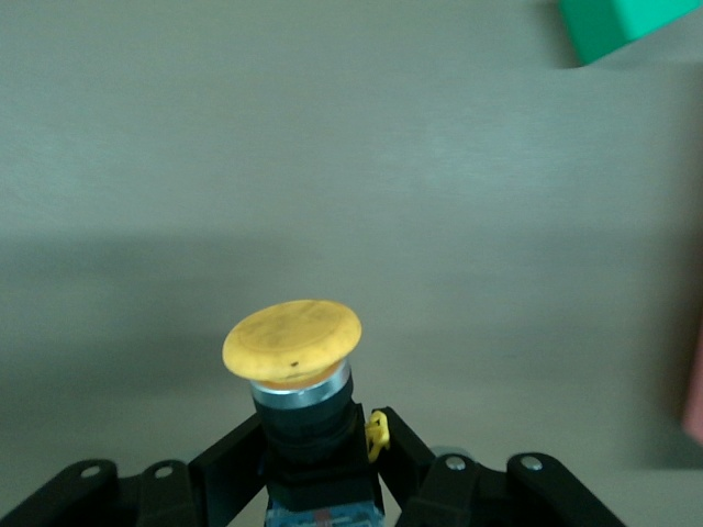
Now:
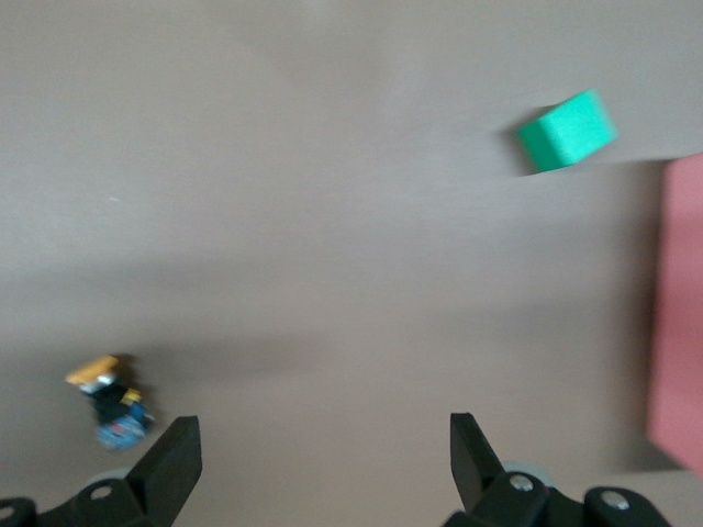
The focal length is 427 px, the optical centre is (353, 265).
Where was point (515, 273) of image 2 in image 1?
[536, 204]
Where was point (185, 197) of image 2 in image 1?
[96, 51]
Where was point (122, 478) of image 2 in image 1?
on the gripper
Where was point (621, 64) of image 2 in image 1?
out of view
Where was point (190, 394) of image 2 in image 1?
[92, 325]
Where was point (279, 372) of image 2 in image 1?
[213, 306]
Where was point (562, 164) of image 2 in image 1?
[622, 40]
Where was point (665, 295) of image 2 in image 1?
out of view
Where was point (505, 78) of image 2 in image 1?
out of view
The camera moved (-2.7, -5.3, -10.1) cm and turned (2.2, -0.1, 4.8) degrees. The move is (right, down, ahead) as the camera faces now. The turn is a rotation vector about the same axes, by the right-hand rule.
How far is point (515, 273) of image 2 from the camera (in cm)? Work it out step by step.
Match in image 1: (536, 204)
Lens distortion: small
With the camera's turn undone = (536, 204) rotated by (-2.2, 0.1, -4.8) degrees = (531, 206)
Disparity in y = 206 − 273 = -67 px
Pixels from centre = 206 − 265 = -59 px
Depth = (focal length × move down − pixels from centre × move ahead) ÷ disparity = (427 × (-5.3) − (-59) × (-10.1)) ÷ (-67) = (-2263.1 − 595.9) ÷ (-67) = -2859 ÷ (-67) = 42.7 cm
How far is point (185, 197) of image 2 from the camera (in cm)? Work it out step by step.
Match in image 1: (96, 51)
Lens distortion: small
With the camera's turn undone = (96, 51) rotated by (-2.2, 0.1, -4.8) degrees = (85, 93)
Disparity in y = 93 − 197 = -104 px
Pixels from centre = 93 − 265 = -172 px
Depth = (focal length × move down − pixels from centre × move ahead) ÷ disparity = (427 × (-5.3) − (-172) × (-10.1)) ÷ (-104) = (-2263.1 − 1737.2) ÷ (-104) = -4000.3 ÷ (-104) = 38.5 cm
